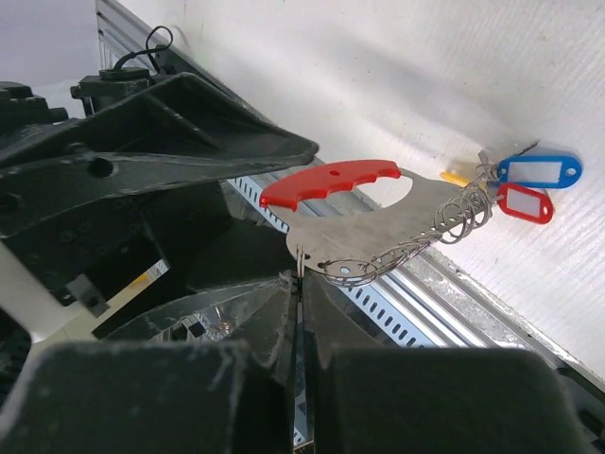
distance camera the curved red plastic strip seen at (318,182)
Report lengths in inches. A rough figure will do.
roughly 8 inches
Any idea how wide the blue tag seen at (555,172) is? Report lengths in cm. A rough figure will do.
roughly 2 centimeters
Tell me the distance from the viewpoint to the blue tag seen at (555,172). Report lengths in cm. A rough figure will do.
roughly 24 centimeters
